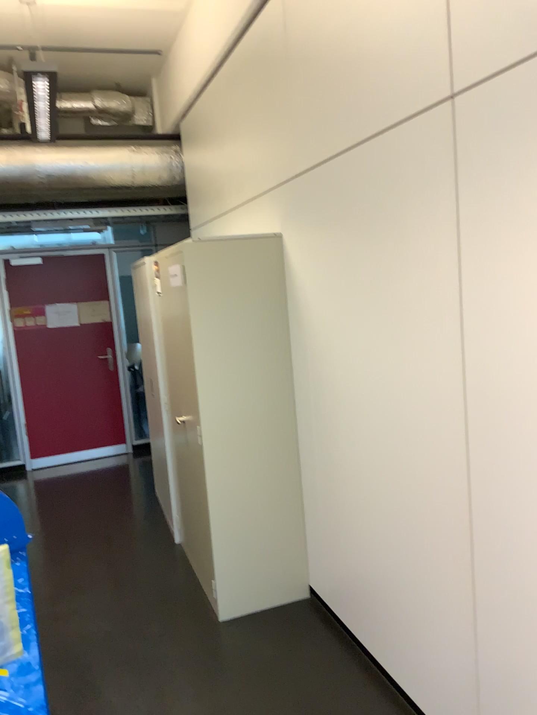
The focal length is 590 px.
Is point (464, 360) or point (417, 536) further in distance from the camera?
point (417, 536)

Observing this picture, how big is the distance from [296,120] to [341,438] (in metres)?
1.40

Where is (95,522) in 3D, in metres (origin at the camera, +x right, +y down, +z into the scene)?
(-1.27, 1.28, 4.39)

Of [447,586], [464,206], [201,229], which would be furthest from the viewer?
[201,229]

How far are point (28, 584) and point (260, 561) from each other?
1.34 meters

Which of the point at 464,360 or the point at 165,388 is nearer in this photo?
the point at 464,360

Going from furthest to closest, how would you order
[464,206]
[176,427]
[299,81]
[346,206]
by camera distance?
[176,427] → [299,81] → [346,206] → [464,206]

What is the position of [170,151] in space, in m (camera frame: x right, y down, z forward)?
(-0.80, -1.64, 4.89)

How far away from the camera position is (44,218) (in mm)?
4707

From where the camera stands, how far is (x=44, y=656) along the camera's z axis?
2795 mm

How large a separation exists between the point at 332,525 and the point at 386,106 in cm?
181

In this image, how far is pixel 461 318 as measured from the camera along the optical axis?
1.69 m

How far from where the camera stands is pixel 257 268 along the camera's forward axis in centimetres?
292

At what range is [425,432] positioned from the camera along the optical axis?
1.95 m

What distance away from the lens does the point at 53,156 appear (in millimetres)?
4551

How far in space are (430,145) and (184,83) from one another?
10.2 feet

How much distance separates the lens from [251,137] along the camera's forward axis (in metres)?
3.17

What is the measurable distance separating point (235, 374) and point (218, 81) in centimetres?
193

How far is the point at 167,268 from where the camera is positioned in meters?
3.37

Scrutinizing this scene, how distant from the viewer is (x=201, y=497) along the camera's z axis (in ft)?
9.90

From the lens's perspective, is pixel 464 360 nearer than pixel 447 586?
Yes

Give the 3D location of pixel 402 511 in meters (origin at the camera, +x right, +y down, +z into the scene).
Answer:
(0.49, 0.58, 2.15)

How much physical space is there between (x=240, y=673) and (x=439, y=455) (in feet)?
4.64
